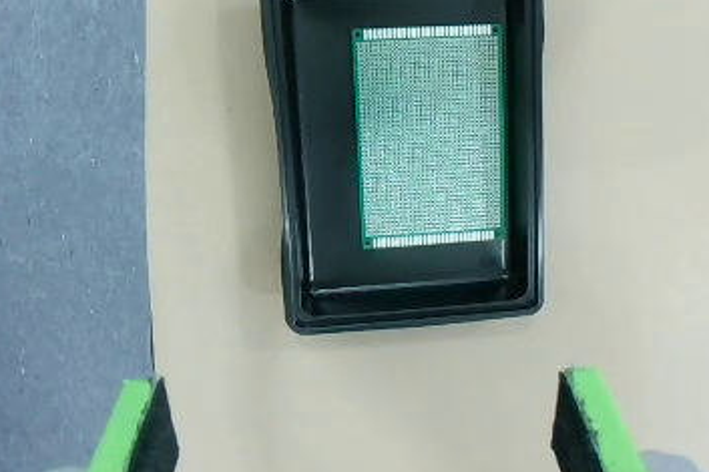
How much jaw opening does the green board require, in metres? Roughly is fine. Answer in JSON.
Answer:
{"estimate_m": 0.08}
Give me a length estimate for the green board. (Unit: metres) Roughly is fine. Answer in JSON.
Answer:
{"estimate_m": 0.12}
